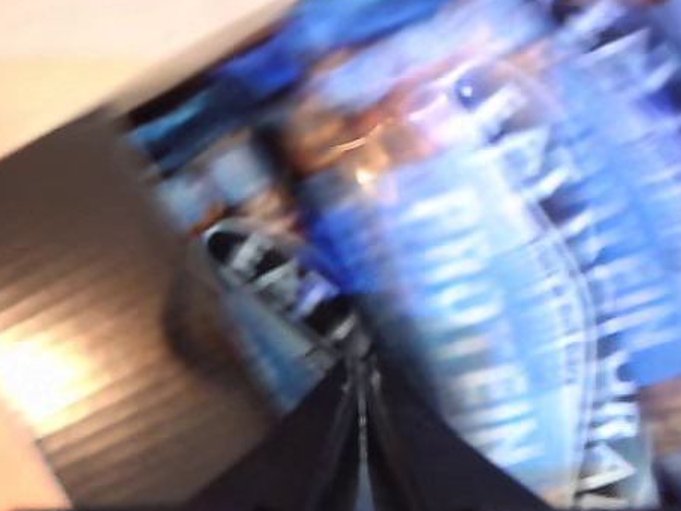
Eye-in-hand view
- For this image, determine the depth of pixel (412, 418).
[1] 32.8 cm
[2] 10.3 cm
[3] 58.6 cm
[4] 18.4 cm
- [2] 10.3 cm
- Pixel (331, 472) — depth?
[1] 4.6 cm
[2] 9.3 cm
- [2] 9.3 cm
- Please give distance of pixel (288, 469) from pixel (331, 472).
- 0.7 cm
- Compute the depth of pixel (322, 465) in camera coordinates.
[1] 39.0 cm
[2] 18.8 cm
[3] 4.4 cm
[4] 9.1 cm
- [4] 9.1 cm
